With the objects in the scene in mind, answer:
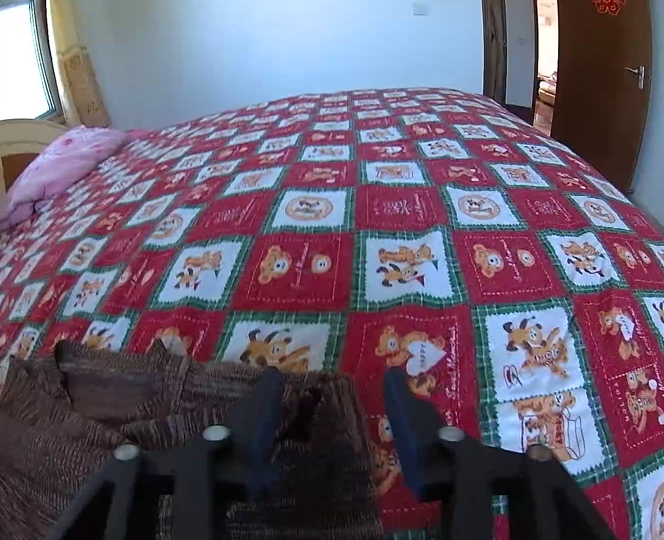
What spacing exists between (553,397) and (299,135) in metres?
0.580

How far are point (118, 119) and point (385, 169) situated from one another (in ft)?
6.814

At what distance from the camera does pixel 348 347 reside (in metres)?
0.201

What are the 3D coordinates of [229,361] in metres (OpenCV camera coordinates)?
(-0.065, 0.057, 0.181)

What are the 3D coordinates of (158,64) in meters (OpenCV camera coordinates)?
(-1.161, -1.431, 1.499)

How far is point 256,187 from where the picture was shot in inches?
15.35

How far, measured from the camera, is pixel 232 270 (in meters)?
0.268

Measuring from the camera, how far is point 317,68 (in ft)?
5.400

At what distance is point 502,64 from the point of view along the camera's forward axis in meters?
2.643

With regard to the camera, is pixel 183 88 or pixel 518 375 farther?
pixel 183 88

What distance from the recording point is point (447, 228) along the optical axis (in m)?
0.284

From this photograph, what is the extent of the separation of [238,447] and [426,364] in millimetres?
144

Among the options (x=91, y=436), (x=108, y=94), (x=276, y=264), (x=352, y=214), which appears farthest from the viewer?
(x=108, y=94)

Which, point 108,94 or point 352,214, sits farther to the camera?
point 108,94

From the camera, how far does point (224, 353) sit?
20.5 centimetres

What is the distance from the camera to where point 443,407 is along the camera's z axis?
0.159 meters

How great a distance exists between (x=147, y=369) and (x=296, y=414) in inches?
4.72
